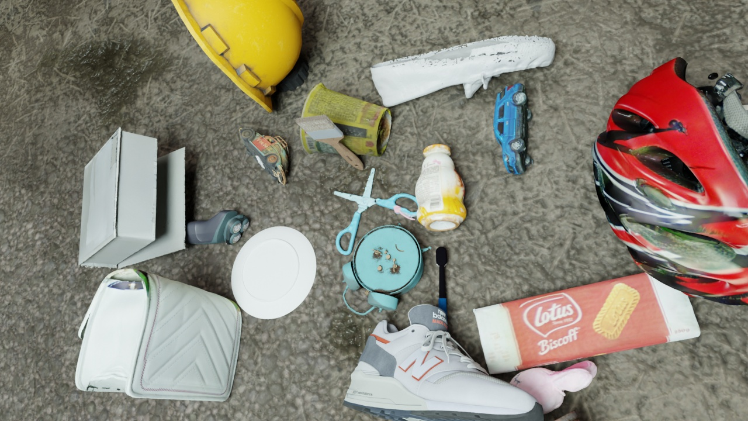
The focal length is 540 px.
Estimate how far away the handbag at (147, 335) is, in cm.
66.6
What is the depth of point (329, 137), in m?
0.709
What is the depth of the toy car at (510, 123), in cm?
69.2
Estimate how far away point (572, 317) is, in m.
0.574
